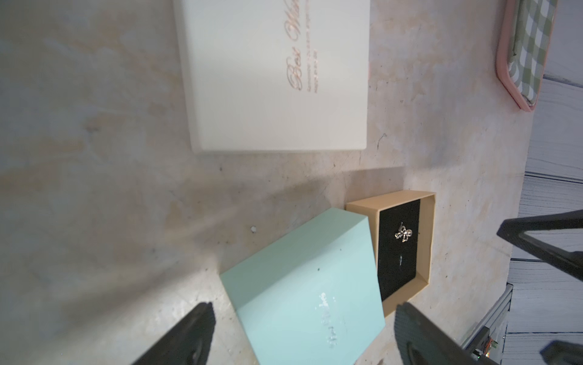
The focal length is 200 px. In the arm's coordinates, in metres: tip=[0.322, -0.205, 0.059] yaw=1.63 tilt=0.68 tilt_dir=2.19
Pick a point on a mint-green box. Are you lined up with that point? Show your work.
Mint-green box: pixel (303, 284)
Spot straight below the gripper: (288, 299)
Offset right in the picture ≈ 0.008 m
Offset up in the picture ≈ 0.005 m
Picture right, in the arm's axes = (cos(yaw), sin(yaw)) = (cos(1.63), sin(1.63)) = (-0.059, 0.998)
Picture up, in the arm's axes = (-sin(yaw), cos(yaw)) = (-0.998, -0.059)
Move = offset right × picture right + offset up × picture up = 0.008 × (-0.059, 0.998) + 0.005 × (-0.998, -0.059) = (-0.005, 0.008) m
Goal = tip + move = (0.322, -0.205) + (-0.005, 0.008) = (0.317, -0.197) m
Distance to move = √((-0.005)² + 0.008²) = 0.009 m
Lined up (within 0.02 m)? 0.009 < 0.02, so yes
